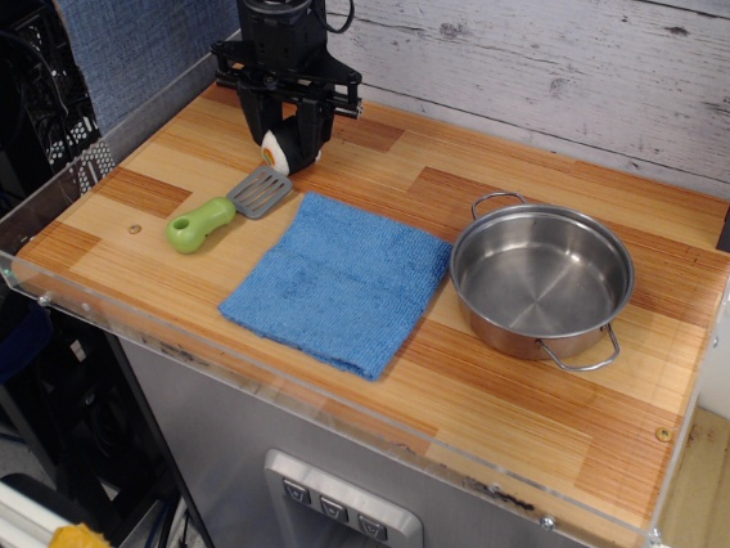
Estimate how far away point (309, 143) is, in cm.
50.8
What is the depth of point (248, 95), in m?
0.498
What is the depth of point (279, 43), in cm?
46.4
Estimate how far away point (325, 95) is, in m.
0.489
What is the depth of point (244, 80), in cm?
49.7
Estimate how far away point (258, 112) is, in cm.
50.8
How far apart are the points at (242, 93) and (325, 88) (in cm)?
5.6
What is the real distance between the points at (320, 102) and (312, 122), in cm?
1.6
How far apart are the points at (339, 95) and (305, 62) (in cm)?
2.9
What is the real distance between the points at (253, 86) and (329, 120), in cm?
5.4
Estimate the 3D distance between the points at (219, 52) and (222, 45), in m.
0.008
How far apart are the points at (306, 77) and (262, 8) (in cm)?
5.1
